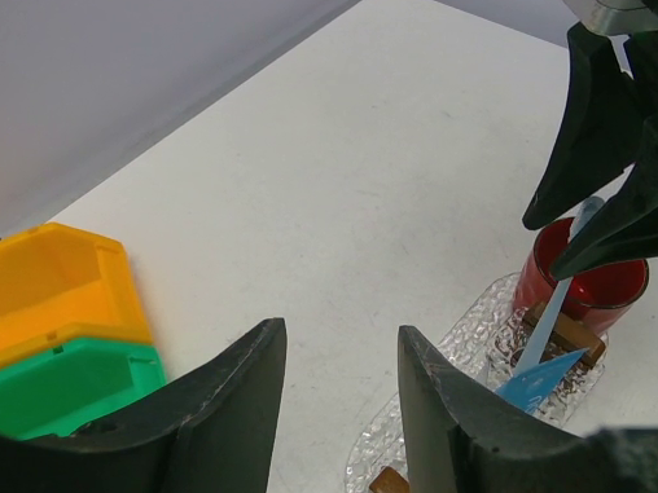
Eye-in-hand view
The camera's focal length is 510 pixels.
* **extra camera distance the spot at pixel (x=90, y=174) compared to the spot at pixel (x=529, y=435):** 0.54 m
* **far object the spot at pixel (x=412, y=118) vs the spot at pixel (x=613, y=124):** the spot at pixel (x=412, y=118)
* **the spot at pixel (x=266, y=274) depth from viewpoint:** 0.50 m
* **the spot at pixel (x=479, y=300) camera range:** 0.47 m
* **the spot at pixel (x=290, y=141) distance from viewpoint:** 0.62 m
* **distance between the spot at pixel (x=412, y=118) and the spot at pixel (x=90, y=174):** 0.39 m
